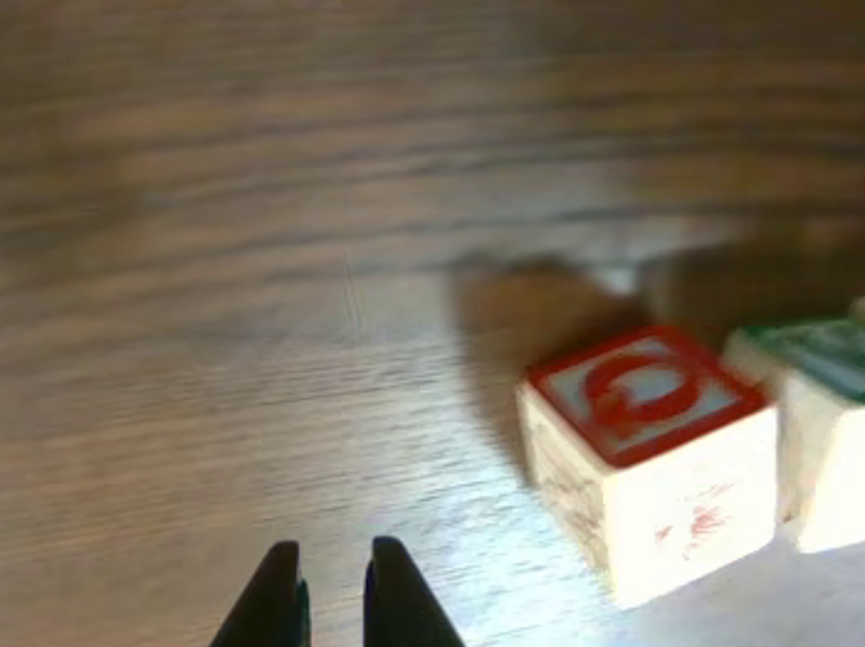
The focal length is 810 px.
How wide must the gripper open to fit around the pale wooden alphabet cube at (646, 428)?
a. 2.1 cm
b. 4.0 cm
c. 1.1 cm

b

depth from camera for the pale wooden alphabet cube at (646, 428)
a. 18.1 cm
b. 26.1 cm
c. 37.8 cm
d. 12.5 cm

d

